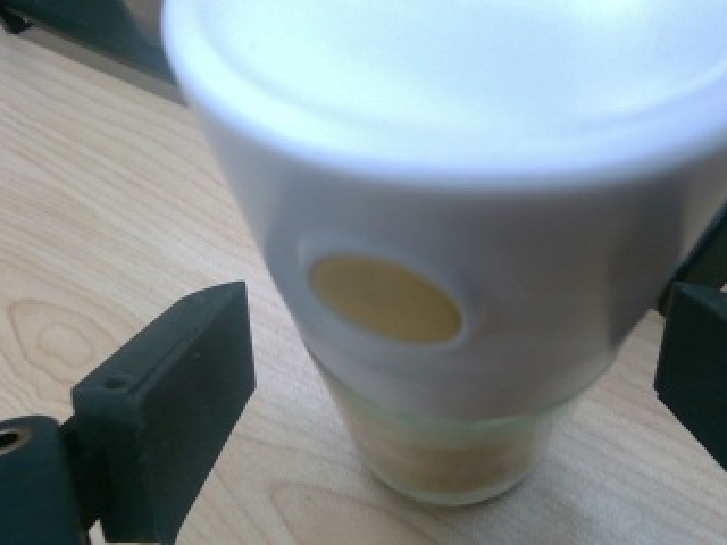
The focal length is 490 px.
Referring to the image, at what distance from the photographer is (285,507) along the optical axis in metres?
0.12

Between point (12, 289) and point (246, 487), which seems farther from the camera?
point (12, 289)

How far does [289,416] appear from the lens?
131 millimetres

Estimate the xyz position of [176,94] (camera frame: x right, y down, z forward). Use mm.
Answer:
(-86, -83, 237)

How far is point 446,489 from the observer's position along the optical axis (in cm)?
10.1

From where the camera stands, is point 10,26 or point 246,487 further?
point 10,26

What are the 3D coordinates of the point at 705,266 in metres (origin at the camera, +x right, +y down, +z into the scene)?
(0.082, -0.001, 0.110)

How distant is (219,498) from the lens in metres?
0.12

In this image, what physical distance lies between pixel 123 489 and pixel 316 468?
66 millimetres

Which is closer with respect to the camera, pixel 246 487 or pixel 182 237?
pixel 246 487

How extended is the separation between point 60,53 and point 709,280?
1.011ft

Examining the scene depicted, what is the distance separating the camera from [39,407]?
5.84 inches

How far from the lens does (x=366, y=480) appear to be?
0.388ft

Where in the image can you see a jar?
(475,262)

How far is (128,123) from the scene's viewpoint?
0.23m

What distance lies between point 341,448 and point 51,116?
0.21 meters

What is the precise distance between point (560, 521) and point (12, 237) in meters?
0.21

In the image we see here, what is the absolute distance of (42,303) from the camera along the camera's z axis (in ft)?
0.57
